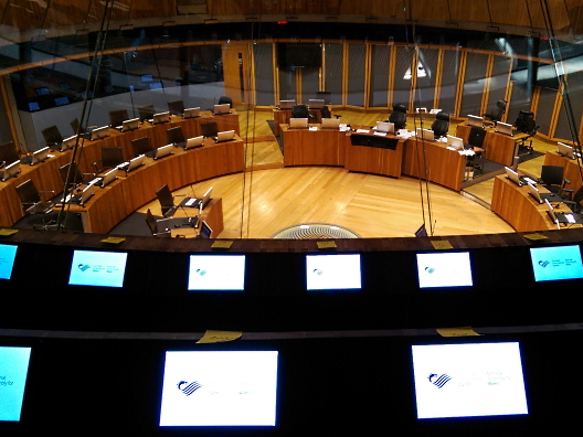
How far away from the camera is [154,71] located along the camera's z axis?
1258cm

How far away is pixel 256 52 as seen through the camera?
13.8 metres

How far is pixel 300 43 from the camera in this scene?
1366 centimetres

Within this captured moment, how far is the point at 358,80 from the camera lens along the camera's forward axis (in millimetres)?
14331

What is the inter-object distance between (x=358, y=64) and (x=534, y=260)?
12.5m

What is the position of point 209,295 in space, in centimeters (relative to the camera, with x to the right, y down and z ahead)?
(-43, 40, 255)

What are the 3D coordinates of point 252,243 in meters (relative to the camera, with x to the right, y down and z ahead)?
(-0.22, 0.14, 2.77)

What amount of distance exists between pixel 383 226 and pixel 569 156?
11.7 feet

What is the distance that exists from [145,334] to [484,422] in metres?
1.49

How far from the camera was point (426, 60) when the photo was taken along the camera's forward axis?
1376cm

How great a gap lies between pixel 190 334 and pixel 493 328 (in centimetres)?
144

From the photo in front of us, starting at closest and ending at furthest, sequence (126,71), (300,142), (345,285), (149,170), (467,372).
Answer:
(467,372) < (345,285) < (149,170) < (300,142) < (126,71)

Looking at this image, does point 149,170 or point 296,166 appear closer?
point 149,170

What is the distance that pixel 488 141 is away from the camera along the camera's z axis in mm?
9912

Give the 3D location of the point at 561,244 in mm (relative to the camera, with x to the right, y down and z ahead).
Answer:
(1510, 145, 2624)

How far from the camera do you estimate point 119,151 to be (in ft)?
27.6

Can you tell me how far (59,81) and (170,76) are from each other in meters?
3.06

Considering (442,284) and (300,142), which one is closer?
(442,284)

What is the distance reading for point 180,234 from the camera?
592 cm

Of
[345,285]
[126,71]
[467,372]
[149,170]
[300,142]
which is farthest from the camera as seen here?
[126,71]

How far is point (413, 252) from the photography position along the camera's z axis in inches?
102

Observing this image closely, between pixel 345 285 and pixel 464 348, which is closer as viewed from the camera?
pixel 464 348

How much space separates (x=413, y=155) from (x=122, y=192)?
5.37 meters
